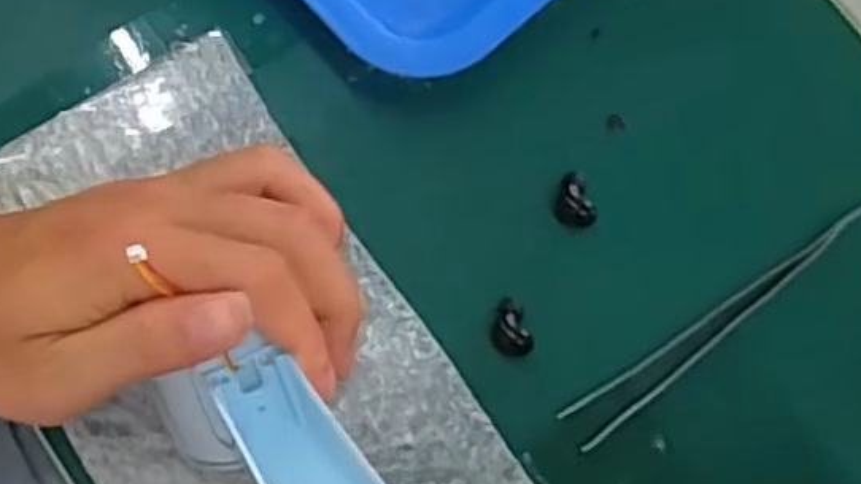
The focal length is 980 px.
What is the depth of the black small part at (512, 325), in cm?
35.5
